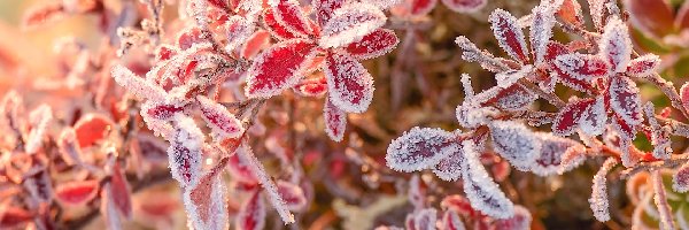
- How far off is the red leaf near 278,68 from whoever took this picture?
[A] 325 mm
[B] 157 mm
- A
- Looking at this picture, how long is the red leaf near 278,68, in mm?
- 21 mm.
- Give your best guess for how wide the red leaf near 278,68 is. Report lengths in mm.
- 11 mm.
